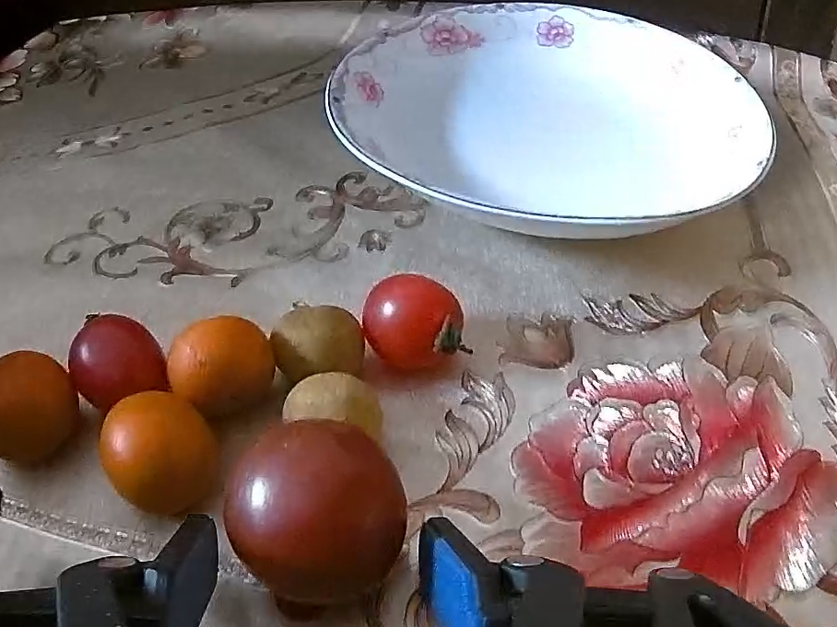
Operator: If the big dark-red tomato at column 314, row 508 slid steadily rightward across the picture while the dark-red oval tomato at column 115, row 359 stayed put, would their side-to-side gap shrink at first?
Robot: No.
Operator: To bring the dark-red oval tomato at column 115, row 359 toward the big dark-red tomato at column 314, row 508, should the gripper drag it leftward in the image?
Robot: No.
